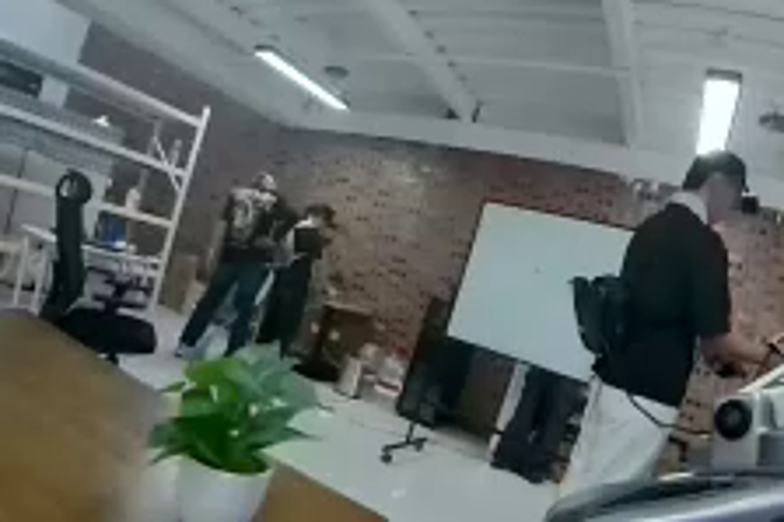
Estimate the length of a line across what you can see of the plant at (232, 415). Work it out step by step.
Physical size ≈ 12.2 cm
Endpoints: (224, 471), (243, 350)
Size in pixels = √((243 - 224)² + (471 - 350)²) = 122 px
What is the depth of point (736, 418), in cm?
19.7
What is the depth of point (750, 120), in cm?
313.0
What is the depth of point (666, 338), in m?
1.47
